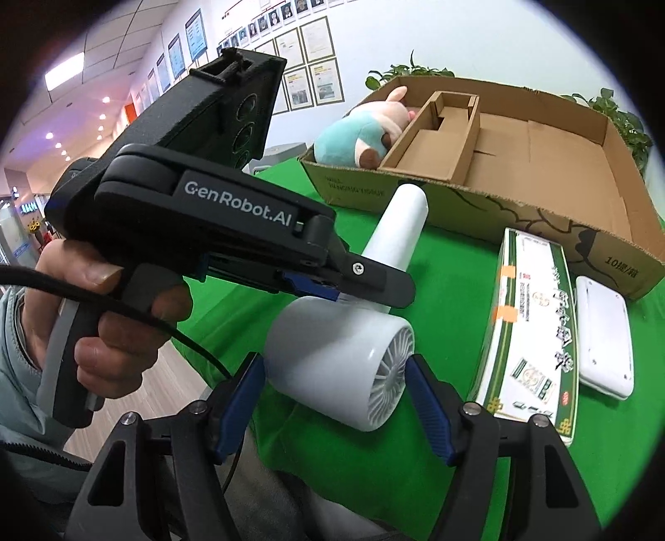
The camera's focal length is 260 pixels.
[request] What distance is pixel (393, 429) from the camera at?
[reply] 12.4 cm
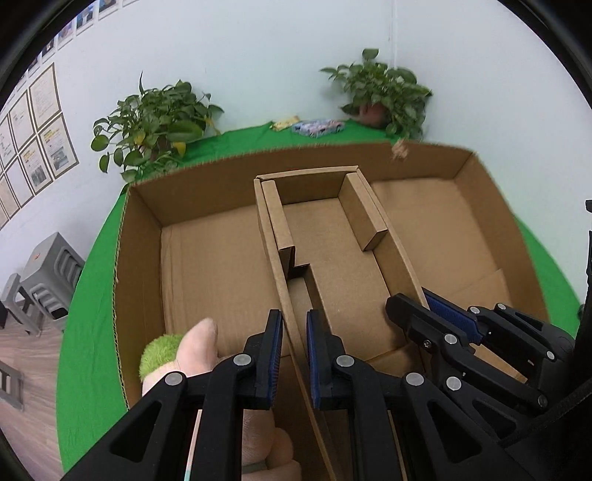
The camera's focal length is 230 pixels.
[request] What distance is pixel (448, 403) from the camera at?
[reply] 5.0 cm
